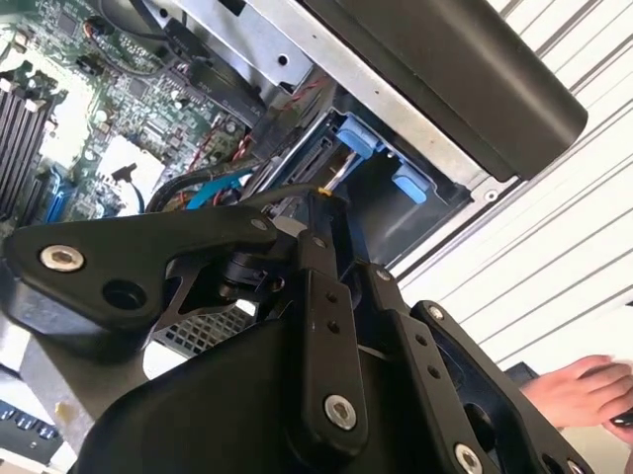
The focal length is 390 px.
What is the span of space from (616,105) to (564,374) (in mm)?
438

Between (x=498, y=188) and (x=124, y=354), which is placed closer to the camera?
(x=124, y=354)

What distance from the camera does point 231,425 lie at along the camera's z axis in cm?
6.3

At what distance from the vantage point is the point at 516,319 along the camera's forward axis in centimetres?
39.5

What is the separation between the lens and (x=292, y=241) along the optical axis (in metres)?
0.120

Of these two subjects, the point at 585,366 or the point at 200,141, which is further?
the point at 585,366

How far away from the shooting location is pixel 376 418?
0.076 m

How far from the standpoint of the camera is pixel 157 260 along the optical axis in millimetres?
80

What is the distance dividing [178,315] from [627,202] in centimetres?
36.2

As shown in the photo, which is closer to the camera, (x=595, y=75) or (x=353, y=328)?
(x=353, y=328)

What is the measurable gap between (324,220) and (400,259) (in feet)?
0.187

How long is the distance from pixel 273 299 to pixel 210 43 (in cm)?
24.2

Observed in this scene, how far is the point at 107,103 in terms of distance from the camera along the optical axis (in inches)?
12.08

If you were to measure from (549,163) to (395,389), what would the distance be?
0.355 feet

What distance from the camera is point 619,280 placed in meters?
0.356

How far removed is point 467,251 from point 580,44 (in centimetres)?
17.8

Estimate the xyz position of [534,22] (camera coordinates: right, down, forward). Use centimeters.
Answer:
(14.5, -14.1, 25.5)

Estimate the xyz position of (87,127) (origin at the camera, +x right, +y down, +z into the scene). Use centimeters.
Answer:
(-18.7, -8.9, 32.0)

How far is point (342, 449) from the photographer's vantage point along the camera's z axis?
0.198 feet

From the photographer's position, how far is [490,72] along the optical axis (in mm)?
132

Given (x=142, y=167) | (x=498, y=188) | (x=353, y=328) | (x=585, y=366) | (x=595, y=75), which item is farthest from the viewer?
(x=585, y=366)

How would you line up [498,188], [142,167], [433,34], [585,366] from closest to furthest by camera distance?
[433,34] → [498,188] → [142,167] → [585,366]

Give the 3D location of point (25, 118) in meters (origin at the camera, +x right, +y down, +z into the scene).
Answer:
(-0.238, -0.097, 0.318)
